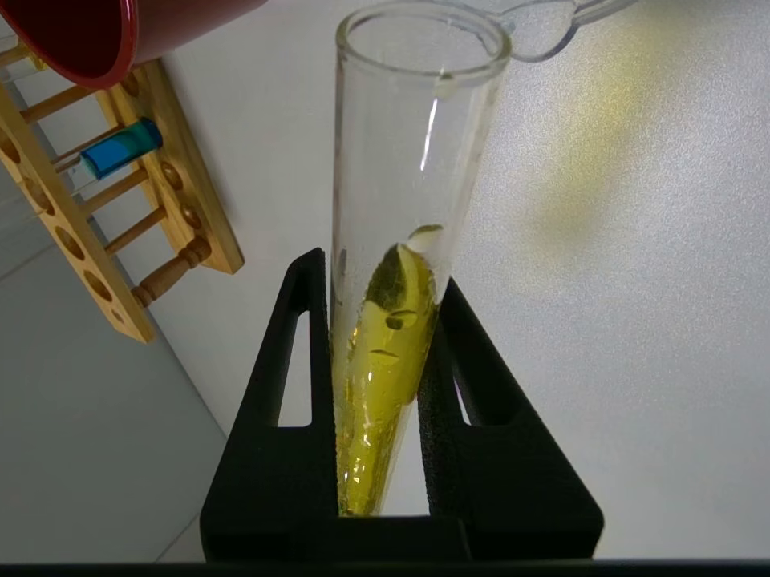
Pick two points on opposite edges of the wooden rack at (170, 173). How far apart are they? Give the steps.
True span ≈ 9.4 cm
Edges: (12, 177), (165, 74)
Apparent span = √((165 − 12)² + (177 − 74)²) = 184 px
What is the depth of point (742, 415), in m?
0.187
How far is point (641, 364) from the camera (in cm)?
20.1
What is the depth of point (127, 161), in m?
0.286
